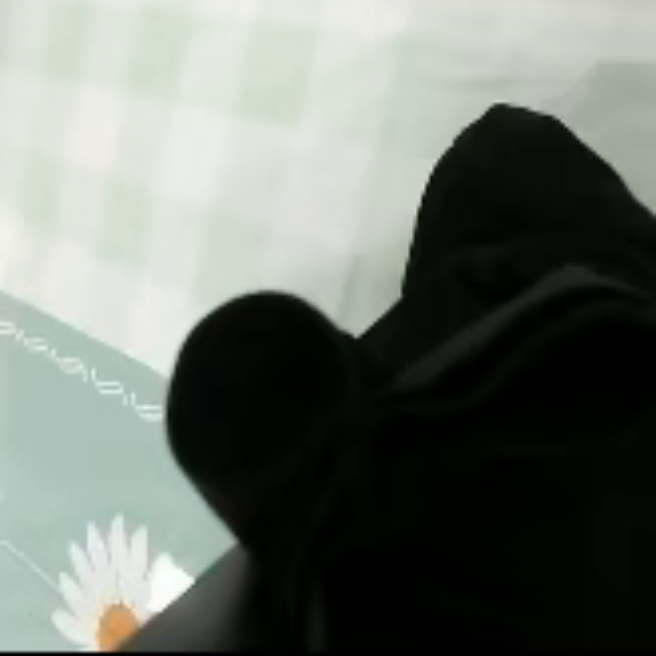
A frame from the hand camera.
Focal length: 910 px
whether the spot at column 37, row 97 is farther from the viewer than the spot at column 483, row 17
Yes.
